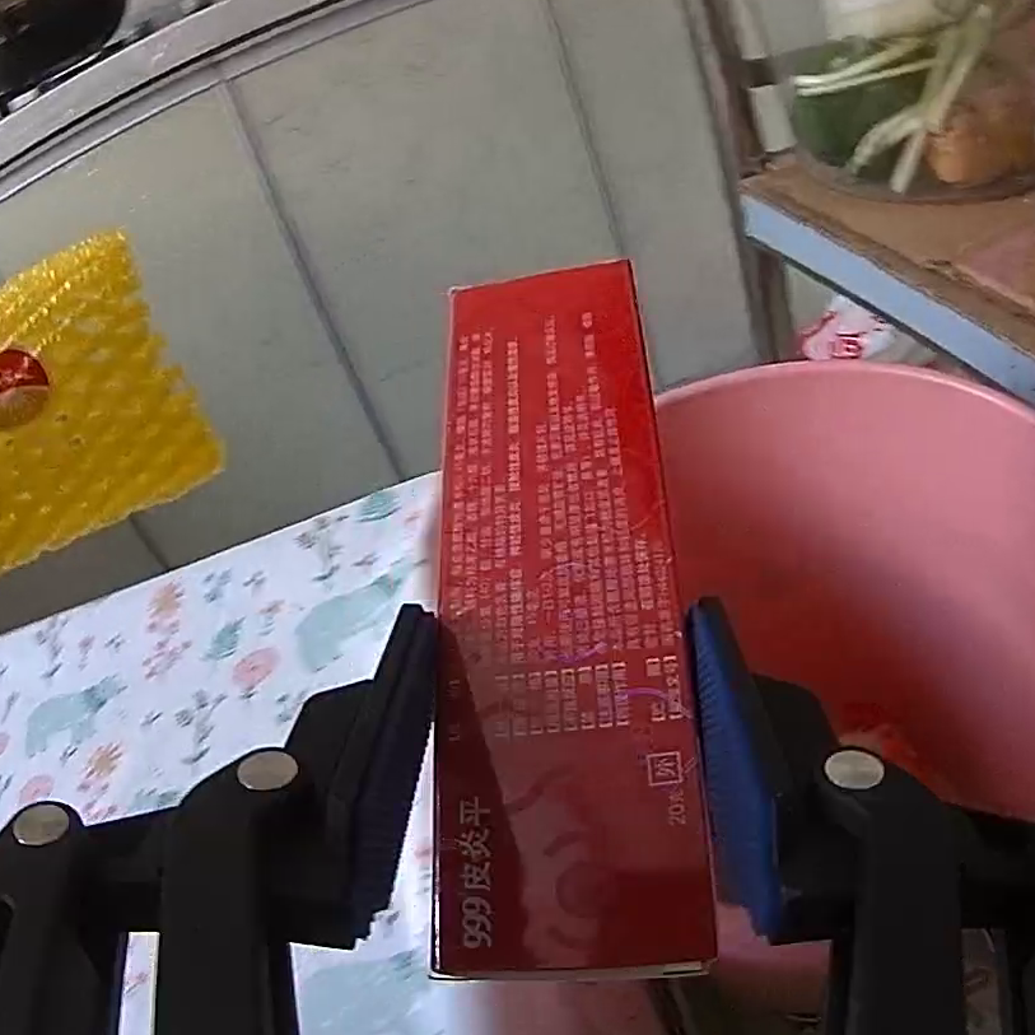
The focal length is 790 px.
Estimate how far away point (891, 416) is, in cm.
29.3
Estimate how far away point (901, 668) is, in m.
0.350
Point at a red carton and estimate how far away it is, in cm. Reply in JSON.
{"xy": [573, 848], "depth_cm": 9.9}
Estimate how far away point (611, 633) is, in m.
0.119
